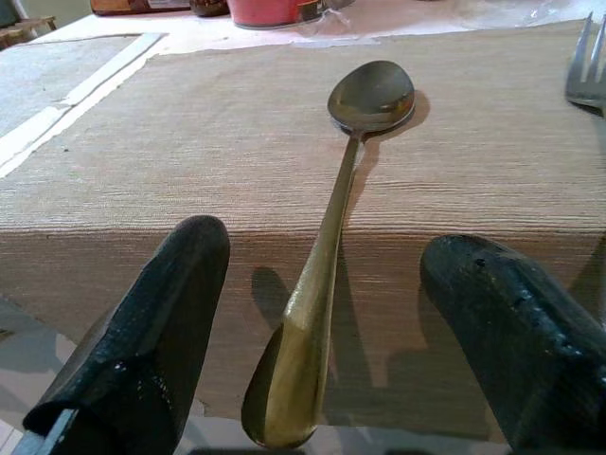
The estimated depth of the surface at (4, 150) from the camera is 214 mm.
The depth gap between the surface at (146, 239) and the farther surface at (398, 408) is 71 mm.
The surface at (122, 149) lies at roughly 197 mm from the camera.
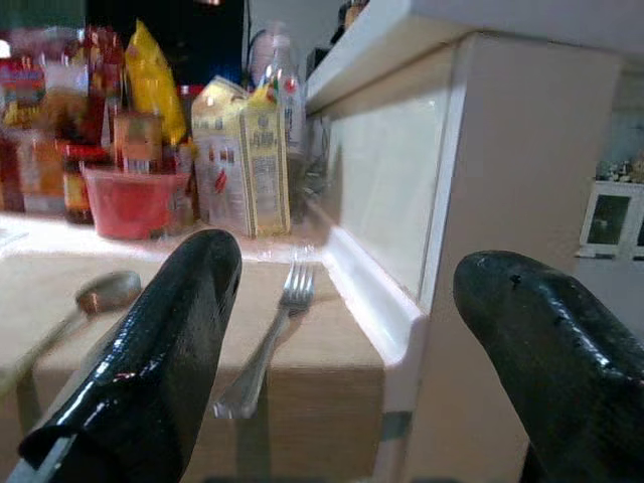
The estimated depth of the surface at (409, 24) from the camera is 235 mm.
The depth gap between the surface at (565, 32) and the farther surface at (333, 97) is 329 mm.
The surface at (260, 161) lies at roughly 573 mm from the camera.
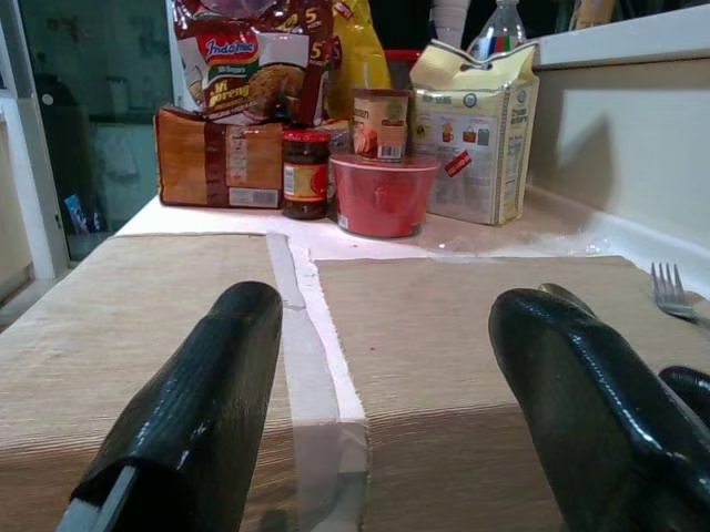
The estimated depth of the surface at (52, 397) from the camera is 227 mm.
The surface at (485, 508) lies at roughly 282 mm from the camera.
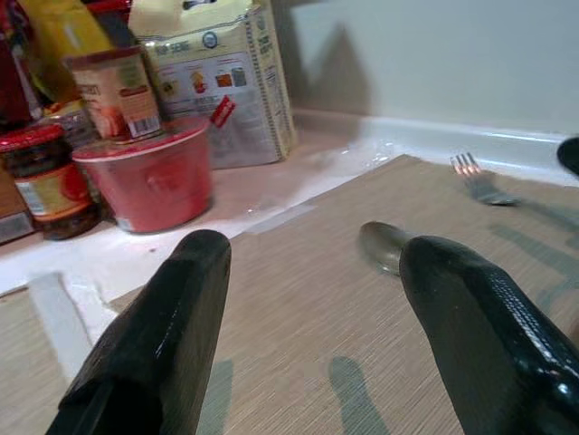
The estimated depth of the surface at (243, 245) from the camera is 314 mm.
The surface at (32, 32) lies at roughly 383 mm from the camera.
